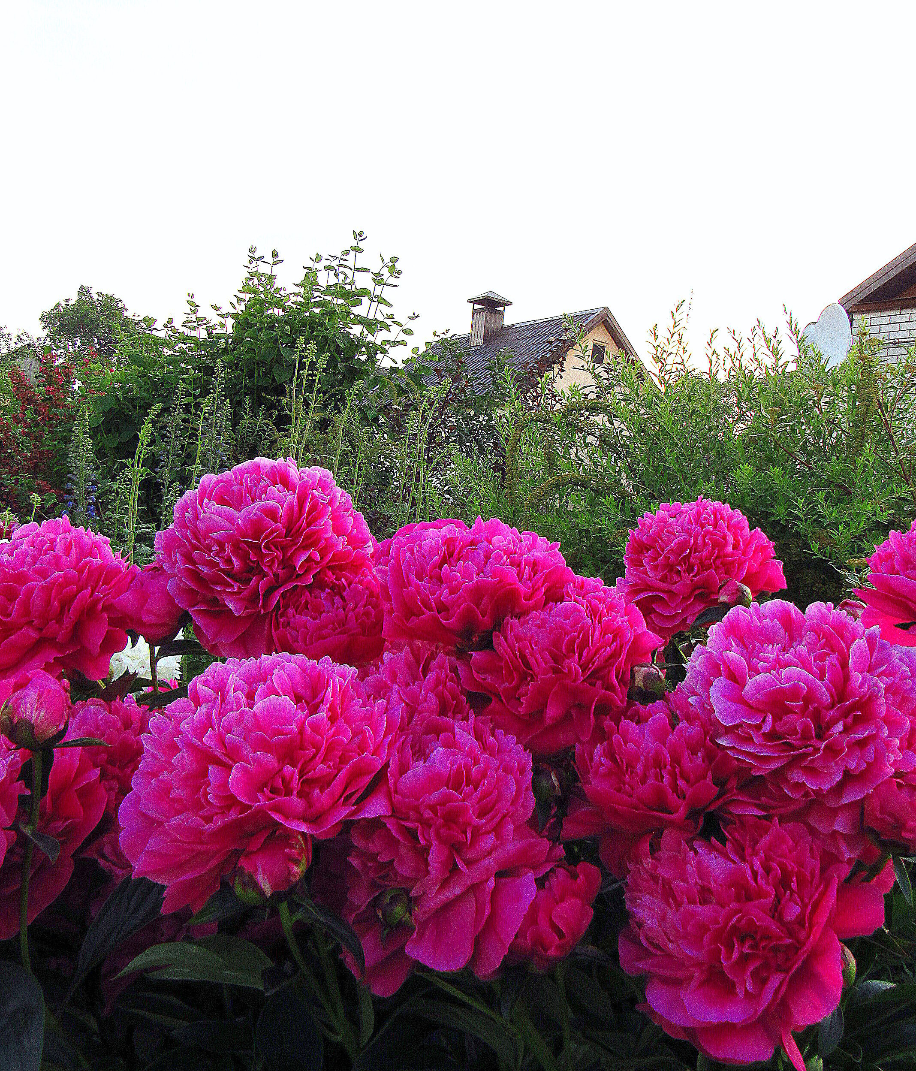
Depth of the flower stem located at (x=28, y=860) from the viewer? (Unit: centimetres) 61.3 cm, roughly.
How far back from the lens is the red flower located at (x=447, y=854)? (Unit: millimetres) 568 mm or so.
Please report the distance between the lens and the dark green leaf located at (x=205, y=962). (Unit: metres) Maybe 0.586 m.
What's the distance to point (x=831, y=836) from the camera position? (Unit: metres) Roughly 0.612 m from the viewpoint.
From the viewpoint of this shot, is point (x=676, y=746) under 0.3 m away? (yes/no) no
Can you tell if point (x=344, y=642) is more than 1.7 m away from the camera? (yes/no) no
